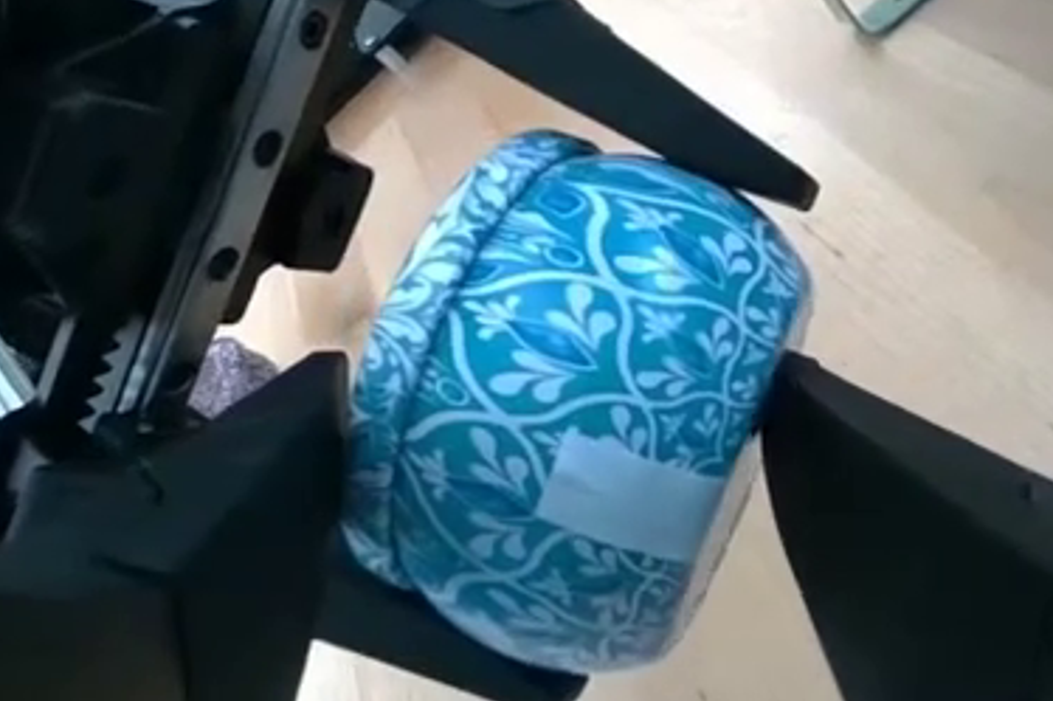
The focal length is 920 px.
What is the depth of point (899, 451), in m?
0.078
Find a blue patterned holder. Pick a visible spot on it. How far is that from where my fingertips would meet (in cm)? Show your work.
Where the fingertips would meet: pixel (565, 397), depth ~ 10.9 cm
Blue patterned holder: pixel (589, 319), depth ~ 9.5 cm
Forward = object depth - fingertip depth = 9.5 - 10.9 = -1.4 cm
Right of the fingertips ~ 0.1 cm
Down from the fingertips ~ -1.0 cm
Total distance = sqrt(forward**2 + right**2 + down**2) = sqrt((-1.4)**2 + 0.1**2 + (-1.0)**2) = 1.7 cm
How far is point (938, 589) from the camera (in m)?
0.071
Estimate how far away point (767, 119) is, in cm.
32.5
